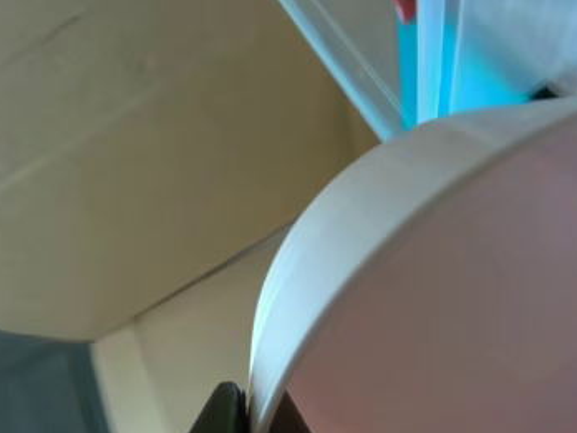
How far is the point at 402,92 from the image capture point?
0.291 metres

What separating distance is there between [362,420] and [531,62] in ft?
0.880

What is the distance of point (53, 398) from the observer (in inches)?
86.10

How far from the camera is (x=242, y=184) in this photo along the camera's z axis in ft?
2.707

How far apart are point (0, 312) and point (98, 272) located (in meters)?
0.147

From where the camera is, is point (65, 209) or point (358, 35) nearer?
point (358, 35)

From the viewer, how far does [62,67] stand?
1.698ft

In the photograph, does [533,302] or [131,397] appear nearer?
[533,302]

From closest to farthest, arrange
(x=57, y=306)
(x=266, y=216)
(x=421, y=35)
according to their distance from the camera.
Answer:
(x=421, y=35), (x=57, y=306), (x=266, y=216)

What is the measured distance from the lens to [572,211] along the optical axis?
0.417 feet

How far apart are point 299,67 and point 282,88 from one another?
0.115ft

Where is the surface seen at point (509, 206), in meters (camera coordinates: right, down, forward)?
(0.049, -0.002, 0.124)

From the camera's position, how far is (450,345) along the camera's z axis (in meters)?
0.137

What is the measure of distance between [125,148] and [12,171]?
0.428ft

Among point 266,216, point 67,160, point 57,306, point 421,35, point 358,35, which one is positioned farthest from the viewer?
point 266,216

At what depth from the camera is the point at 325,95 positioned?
77.6 cm

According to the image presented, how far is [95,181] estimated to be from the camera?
2.144ft

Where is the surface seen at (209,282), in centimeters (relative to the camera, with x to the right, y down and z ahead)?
(-14.8, 12.4, 99.7)

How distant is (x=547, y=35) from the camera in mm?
299

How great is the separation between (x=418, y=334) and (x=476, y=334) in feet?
0.052

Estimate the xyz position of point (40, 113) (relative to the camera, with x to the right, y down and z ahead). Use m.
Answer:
(-0.258, -0.107, 0.540)

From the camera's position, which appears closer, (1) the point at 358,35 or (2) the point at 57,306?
(1) the point at 358,35

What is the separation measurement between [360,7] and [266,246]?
724 mm
